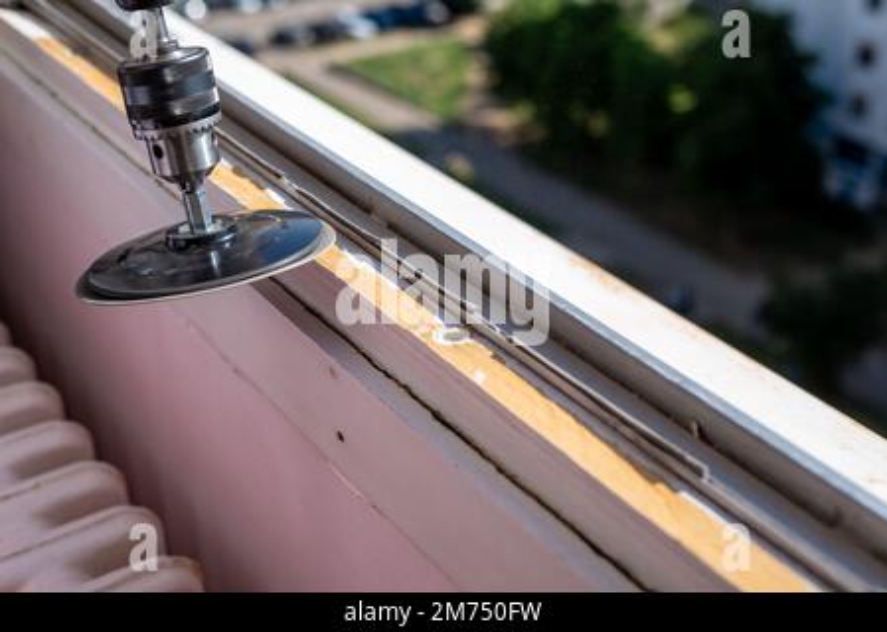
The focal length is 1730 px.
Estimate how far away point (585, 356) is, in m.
0.781
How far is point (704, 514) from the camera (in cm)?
69.2
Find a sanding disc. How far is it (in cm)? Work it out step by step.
Position in the image: (206, 257)
Opposite edges: (78, 287), (332, 230)
Size in pixels = sqrt((332 - 78)^2 + (287 - 230)^2) = 260 px
Actual size: about 12.3 cm
Distance from the camera = focal length * actual size / size in pixels = 1730 * 12.3 / 260 = 81.8 cm
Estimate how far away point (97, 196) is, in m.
1.135
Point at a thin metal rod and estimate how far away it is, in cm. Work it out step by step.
Position in the image: (198, 210)
Opposite edges: (190, 186), (206, 234)
Size in pixels = sqrt((206 - 190)^2 + (234 - 186)^2) = 51 px
Actual size: about 2.4 cm
Distance from the camera = focal length * actual size / size in pixels = 1730 * 2.4 / 51 = 81.4 cm
